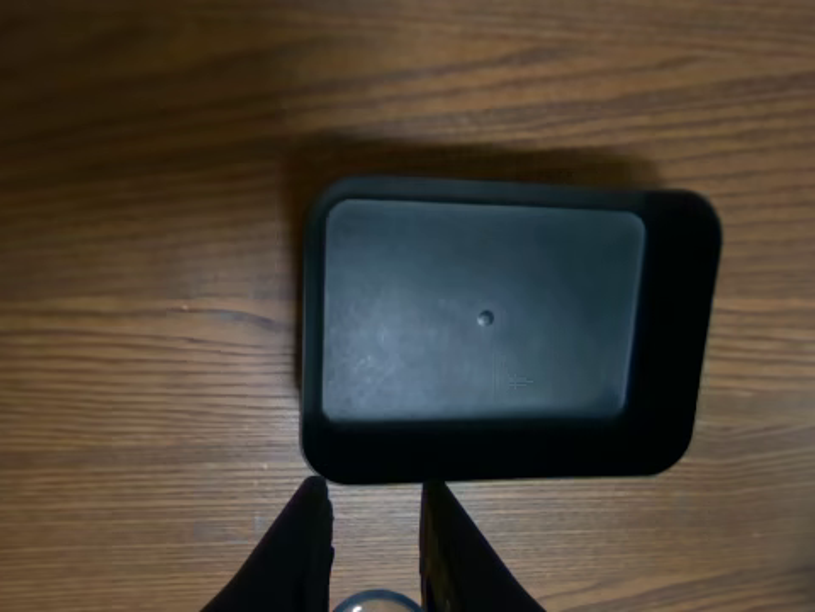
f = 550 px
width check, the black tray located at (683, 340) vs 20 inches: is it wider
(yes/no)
No.
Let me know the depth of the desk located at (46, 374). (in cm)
About 25.6 centimeters.
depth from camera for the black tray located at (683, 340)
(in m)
About 0.259 meters.
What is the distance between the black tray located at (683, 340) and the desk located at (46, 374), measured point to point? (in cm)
About 30.0 centimeters.
